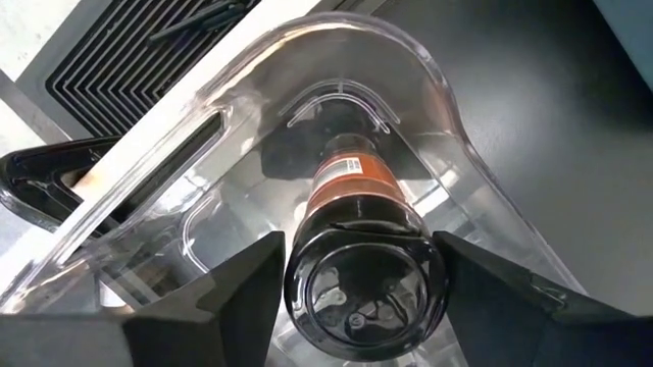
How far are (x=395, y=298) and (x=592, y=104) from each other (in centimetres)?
17.2

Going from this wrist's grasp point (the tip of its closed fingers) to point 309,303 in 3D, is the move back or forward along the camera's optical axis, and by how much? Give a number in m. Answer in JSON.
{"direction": "back", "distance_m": 0.029}

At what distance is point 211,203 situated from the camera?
196 mm

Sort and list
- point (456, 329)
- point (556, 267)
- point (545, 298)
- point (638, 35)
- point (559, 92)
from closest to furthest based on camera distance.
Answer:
point (545, 298)
point (456, 329)
point (638, 35)
point (559, 92)
point (556, 267)

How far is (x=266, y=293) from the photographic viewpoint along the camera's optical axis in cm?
8.3

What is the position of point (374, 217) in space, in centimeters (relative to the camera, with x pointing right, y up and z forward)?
(1.1, -0.8, 8.1)

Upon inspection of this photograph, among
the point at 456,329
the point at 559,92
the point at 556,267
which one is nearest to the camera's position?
the point at 456,329

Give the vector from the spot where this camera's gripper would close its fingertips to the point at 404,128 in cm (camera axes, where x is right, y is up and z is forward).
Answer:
(3.0, 5.0, 6.6)

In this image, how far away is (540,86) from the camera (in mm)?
174

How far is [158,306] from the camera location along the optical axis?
6.1cm

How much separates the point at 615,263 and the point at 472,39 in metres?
0.162

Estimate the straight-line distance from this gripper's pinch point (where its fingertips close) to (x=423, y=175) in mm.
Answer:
89

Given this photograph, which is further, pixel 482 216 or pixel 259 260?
pixel 482 216

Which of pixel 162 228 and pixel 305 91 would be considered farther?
pixel 162 228

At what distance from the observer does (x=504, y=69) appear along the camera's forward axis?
172mm

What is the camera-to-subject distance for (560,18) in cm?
16.5

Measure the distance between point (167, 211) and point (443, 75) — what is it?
0.169m

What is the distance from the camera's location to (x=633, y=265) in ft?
0.654

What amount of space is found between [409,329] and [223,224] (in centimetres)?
14.6

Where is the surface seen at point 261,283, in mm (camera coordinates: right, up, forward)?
(-16, -23, 79)

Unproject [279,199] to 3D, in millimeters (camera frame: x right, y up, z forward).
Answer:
(-29, -7, 193)

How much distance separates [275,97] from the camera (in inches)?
6.57

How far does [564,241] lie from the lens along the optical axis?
197 millimetres

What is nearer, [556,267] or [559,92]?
[559,92]

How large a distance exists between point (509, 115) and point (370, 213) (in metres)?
0.138

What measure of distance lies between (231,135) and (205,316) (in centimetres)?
13.4

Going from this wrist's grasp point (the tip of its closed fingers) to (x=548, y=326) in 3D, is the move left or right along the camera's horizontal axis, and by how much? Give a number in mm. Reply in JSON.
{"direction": "right", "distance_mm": 28}
